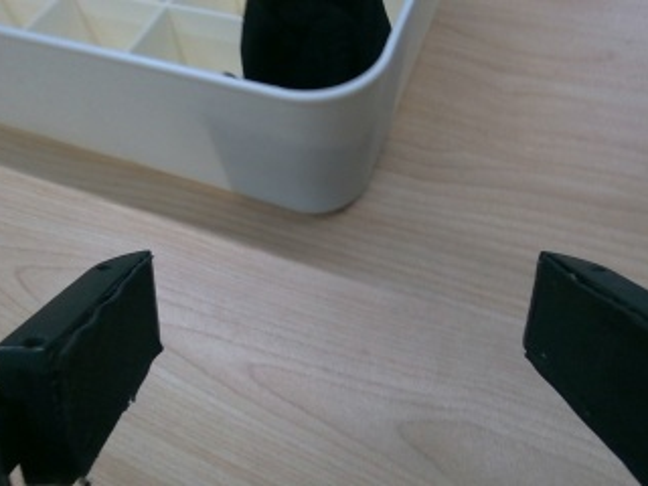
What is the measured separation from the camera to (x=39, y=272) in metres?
0.190

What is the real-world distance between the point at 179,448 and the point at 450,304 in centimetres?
11.4

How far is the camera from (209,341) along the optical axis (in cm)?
17.2

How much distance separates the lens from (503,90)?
0.764 feet

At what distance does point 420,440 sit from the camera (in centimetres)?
15.2

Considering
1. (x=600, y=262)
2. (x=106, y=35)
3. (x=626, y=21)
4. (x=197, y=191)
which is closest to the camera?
(x=600, y=262)

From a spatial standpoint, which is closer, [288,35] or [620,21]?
[288,35]

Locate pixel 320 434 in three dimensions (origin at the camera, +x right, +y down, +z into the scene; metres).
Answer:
(-0.001, 0.067, 0.154)

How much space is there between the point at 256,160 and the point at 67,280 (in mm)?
101

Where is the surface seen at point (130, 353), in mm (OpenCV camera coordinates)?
(-35, 20, 78)

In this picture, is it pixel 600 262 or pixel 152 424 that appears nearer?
pixel 152 424

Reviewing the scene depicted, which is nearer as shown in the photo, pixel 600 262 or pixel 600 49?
pixel 600 262

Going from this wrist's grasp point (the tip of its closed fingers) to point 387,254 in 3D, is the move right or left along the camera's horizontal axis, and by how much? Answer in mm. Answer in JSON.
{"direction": "right", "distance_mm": 23}

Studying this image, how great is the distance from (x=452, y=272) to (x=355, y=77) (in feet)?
0.282

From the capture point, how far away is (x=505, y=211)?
196mm

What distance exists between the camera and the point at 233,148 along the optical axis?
16.5cm

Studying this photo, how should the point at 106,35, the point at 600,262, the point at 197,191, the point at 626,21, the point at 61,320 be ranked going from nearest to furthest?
the point at 61,320
the point at 600,262
the point at 197,191
the point at 106,35
the point at 626,21

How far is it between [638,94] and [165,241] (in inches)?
9.60

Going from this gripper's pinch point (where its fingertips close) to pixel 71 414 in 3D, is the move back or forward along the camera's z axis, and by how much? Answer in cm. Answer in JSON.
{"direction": "back", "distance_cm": 5.2}

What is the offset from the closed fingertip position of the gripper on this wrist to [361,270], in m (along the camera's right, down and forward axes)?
(0.012, 0.005, 0.072)

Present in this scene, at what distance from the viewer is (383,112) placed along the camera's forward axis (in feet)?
0.554

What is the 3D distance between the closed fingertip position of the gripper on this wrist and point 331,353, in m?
0.066

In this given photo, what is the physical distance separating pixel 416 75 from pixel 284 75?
10.6 cm

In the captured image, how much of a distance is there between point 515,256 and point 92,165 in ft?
0.675

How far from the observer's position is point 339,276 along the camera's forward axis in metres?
0.184

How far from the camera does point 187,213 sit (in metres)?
0.202

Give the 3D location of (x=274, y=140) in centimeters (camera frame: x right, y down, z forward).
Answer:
(-1.7, -3.5, 15.0)
